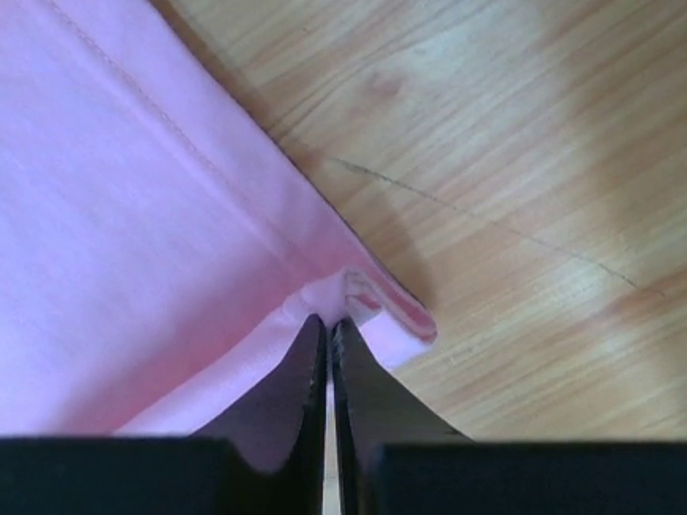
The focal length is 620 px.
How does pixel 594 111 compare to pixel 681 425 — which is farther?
pixel 681 425

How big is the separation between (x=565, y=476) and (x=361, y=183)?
0.14 metres

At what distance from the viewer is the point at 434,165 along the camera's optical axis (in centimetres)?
17.3

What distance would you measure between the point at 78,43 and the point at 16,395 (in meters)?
0.12

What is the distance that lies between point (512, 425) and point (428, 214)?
10.1cm

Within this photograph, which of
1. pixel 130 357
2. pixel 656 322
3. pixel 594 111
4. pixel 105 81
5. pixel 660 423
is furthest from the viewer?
pixel 660 423

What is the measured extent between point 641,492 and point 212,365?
0.574ft

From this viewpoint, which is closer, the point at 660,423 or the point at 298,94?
the point at 298,94

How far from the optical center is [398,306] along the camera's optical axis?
19.0cm

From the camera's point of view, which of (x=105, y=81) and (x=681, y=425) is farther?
(x=681, y=425)

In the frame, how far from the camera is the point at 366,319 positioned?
17.3cm

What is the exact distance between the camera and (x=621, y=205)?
0.614 ft

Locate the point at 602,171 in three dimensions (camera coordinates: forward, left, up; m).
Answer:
(0.180, -0.076, 0.025)

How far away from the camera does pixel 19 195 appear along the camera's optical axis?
0.16 metres

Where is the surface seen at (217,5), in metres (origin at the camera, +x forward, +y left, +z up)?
(0.144, 0.030, 0.060)

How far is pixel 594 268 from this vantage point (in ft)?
0.65

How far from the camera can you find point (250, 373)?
197 millimetres

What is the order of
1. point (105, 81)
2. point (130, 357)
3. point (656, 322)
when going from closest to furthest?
1. point (105, 81)
2. point (130, 357)
3. point (656, 322)

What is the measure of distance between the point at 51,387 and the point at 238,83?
118mm

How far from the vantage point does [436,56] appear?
15.6 centimetres

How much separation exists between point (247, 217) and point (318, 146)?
0.094ft

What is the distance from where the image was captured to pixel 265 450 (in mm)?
73

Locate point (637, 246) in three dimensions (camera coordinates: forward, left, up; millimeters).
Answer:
(196, -94, 4)
